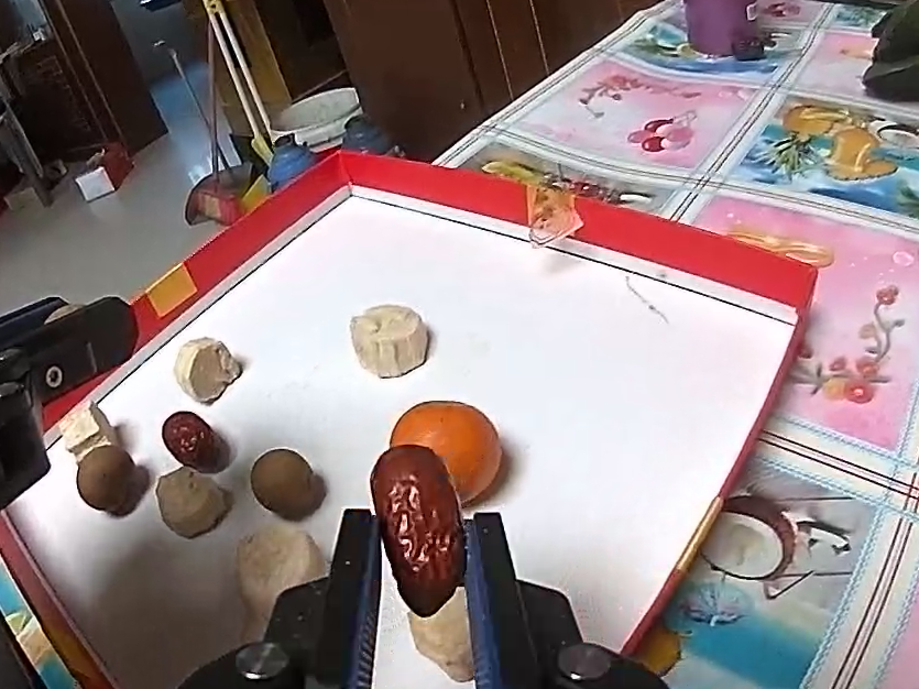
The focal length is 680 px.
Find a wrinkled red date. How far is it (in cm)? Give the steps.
Pixel: (414, 492)
Endpoints: (400, 446), (442, 605)
Size in pixels = sqrt((442 - 400)**2 + (605 - 446)**2) = 164 px
Real size ~ 3.0 cm
Distance = focal length * real size / size in pixels = 680 * 3.0 / 164 = 12.4 cm
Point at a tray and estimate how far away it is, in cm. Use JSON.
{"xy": [627, 352], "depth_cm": 23.8}
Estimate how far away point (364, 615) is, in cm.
8.9
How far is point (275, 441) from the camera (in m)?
0.24
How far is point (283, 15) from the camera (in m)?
1.86
